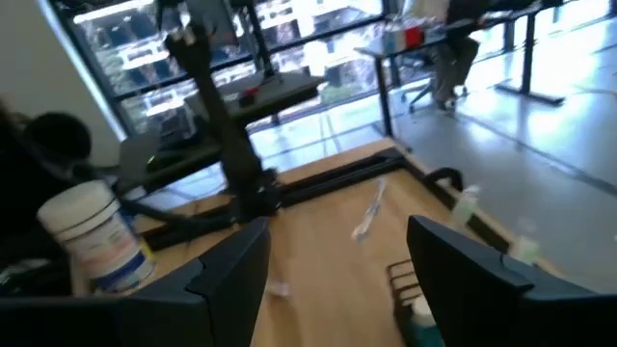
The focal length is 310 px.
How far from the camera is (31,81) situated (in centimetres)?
291.6

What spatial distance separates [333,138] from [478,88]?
1.703 m

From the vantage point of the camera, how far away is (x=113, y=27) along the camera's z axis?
3127 mm

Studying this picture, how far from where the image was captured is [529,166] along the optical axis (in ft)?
6.687

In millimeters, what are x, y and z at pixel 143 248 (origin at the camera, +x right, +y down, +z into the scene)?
(-341, 150, 617)

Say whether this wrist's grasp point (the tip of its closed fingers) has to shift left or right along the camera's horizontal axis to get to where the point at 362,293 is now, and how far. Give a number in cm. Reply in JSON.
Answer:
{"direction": "right", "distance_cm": 6.1}

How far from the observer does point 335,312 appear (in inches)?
18.05

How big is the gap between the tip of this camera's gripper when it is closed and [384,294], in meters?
0.403

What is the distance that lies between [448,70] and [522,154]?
1.089m

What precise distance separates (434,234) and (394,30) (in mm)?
2365

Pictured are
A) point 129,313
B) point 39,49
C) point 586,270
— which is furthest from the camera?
point 39,49

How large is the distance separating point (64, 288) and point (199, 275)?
879mm

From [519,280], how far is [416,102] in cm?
363.3

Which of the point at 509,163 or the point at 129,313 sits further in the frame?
the point at 509,163

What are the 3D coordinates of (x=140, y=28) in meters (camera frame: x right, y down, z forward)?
(-1.800, -1.487, 3.191)

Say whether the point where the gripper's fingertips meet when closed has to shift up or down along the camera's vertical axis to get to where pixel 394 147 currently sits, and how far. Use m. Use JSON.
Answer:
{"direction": "up", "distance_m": 0.083}

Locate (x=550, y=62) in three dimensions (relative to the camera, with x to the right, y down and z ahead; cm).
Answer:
(262.9, -123.2, 345.0)

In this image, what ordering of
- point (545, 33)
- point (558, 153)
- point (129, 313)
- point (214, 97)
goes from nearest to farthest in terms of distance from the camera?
point (129, 313), point (214, 97), point (558, 153), point (545, 33)

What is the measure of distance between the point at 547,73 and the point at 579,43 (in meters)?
1.022

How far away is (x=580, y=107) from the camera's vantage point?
2.498 m

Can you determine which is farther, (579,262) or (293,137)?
(293,137)

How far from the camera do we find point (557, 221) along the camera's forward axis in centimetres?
160.1

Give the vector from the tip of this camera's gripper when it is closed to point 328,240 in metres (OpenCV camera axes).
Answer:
(0.015, 0.111, 0.491)

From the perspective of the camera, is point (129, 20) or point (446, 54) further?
point (129, 20)

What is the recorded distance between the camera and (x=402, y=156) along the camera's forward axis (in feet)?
2.506

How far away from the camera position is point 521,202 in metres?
1.782

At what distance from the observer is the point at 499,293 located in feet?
0.204
